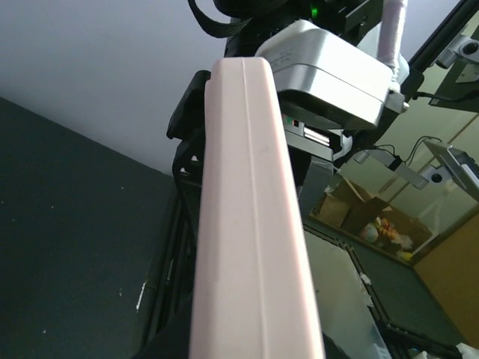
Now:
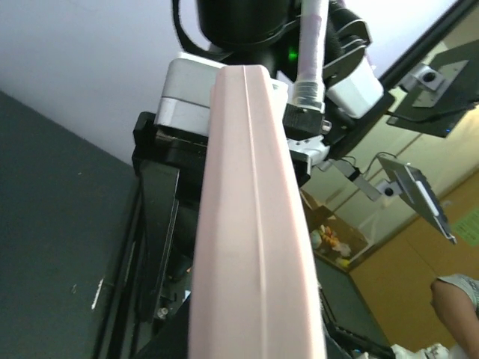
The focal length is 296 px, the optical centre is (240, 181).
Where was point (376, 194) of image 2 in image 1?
[422, 181]
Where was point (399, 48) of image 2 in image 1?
[431, 23]
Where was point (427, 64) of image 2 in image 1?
[468, 35]
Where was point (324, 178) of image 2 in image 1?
[374, 168]
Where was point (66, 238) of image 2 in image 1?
[113, 247]
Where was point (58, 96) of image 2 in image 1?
[101, 120]
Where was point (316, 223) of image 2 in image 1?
[371, 215]
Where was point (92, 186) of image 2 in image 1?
[134, 198]
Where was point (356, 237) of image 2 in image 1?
[418, 228]
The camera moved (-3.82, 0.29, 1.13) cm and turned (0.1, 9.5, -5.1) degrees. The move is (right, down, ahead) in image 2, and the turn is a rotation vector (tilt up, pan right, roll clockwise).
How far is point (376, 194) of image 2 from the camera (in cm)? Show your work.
Same point in image 1: (422, 181)
Lens distortion: small
Without the rotation = (422, 181) rotated by (-0.1, -9.5, 5.1) degrees = (360, 194)
Parallax in x = 360 - 376 = -16 px
Pixels from centre = 360 - 240 = 120 px
Depth = (focal length · move right - pixels from centre · move ahead) / parallax = (296 · (-3.82) - 120 · 1.13) / (-16) = (-1130.72 - 135.6) / (-16) = -1266.32 / (-16) = 79.1 cm
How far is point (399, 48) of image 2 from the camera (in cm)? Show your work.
Same point in image 1: (431, 23)
Lens distortion: small
Without the rotation = (431, 23) rotated by (-0.1, -9.5, 5.1) degrees = (379, 52)
Parallax in x = 379 - 399 = -20 px
Pixels from centre = 379 - 240 = 139 px
Depth = (focal length · move right - pixels from centre · move ahead) / parallax = (296 · (-3.82) - 139 · 1.13) / (-20) = (-1130.72 - 157.07) / (-20) = -1287.79 / (-20) = 64.4 cm
